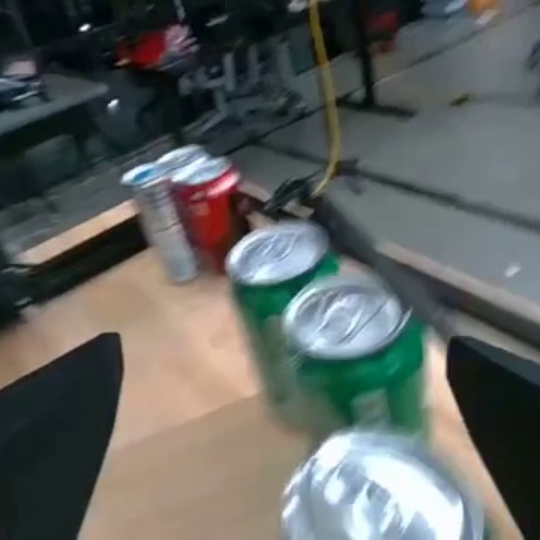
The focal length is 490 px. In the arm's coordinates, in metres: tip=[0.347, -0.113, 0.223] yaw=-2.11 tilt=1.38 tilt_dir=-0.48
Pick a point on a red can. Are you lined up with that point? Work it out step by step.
Red can: at (207, 179)
Spot straight below the gripper: (347, 512)
Offset right in the image ≈ -0.086 m
Offset up in the image ≈ 0.391 m
Image right, in the arm's axes = (cos(yaw), sin(yaw)) = (cos(-2.11), sin(-2.11)) = (-0.513, -0.858)
Image up, in the arm's axes = (-sin(yaw), cos(yaw)) = (0.858, -0.513)
Move = offset right * image right + offset up * image up = -0.086 * (-0.513, -0.858) + 0.391 * (0.858, -0.513) = (0.380, -0.127) m
New position = tip + move = (0.347, -0.113) + (0.380, -0.127) = (0.727, -0.240) m
Distance to move = sqrt(0.380^2 + (-0.127)^2) = 0.401 m
Lined up (within 0.02 m)? 0.401 >= 0.02, so no
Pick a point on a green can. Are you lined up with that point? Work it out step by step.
Green can: at (351, 329)
Spot straight below the gripper: (347, 512)
Offset right in the image ≈ 0.014 m
Offset up in the image ≈ 0.077 m
Image right, in the arm's axes = (cos(yaw), sin(yaw)) = (cos(-2.11), sin(-2.11)) = (-0.513, -0.858)
Image up, in the arm's axes = (-sin(yaw), cos(yaw)) = (0.858, -0.513)
Move = offset right * image right + offset up * image up = 0.014 * (-0.513, -0.858) + 0.077 * (0.858, -0.513) = (0.059, -0.052) m
New position = tip + move = (0.347, -0.113) + (0.059, -0.052) = (0.406, -0.165) m
Distance to move = sqrt(0.059^2 + (-0.052)^2) = 0.079 m
Lined up (within 0.02 m)? 0.079 >= 0.02, so no
